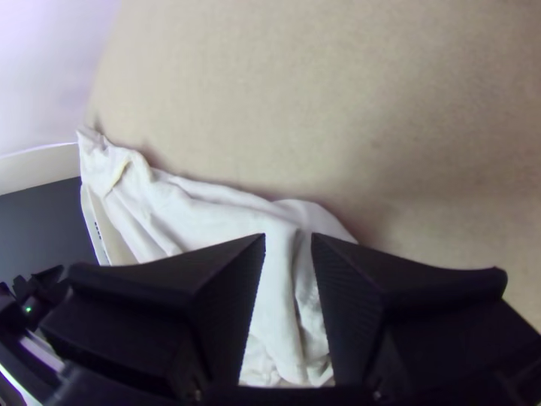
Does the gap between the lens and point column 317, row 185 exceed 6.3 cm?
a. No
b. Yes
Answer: b
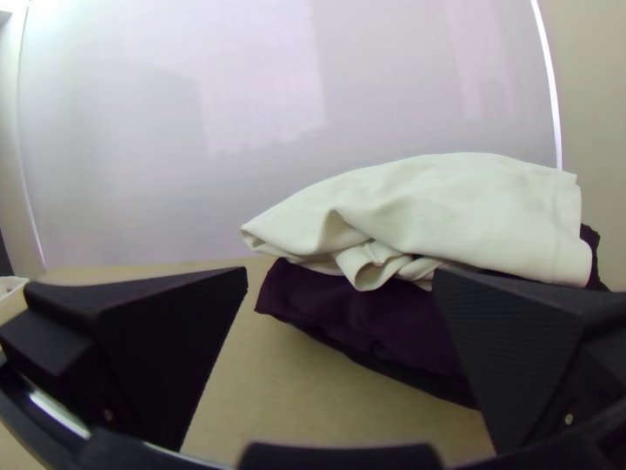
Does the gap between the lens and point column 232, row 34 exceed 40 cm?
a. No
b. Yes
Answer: b
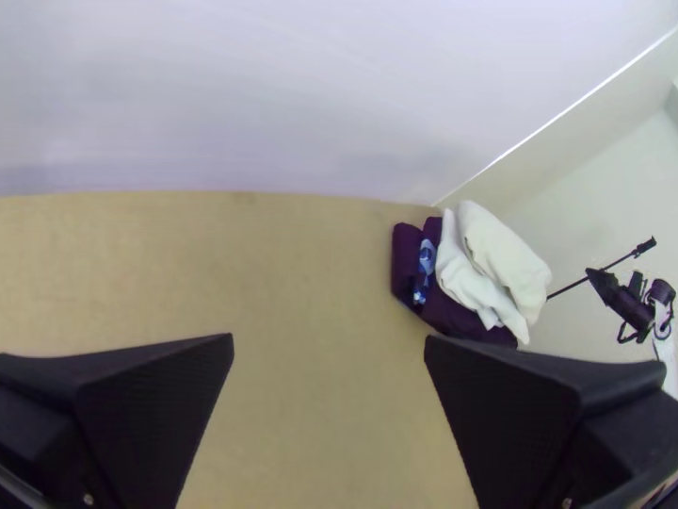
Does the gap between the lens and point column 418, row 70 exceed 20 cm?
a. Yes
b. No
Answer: a
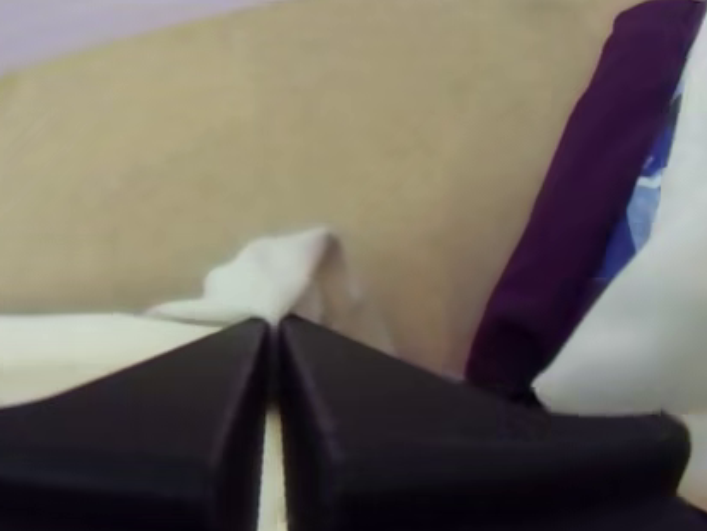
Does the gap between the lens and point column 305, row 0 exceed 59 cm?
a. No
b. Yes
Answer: a
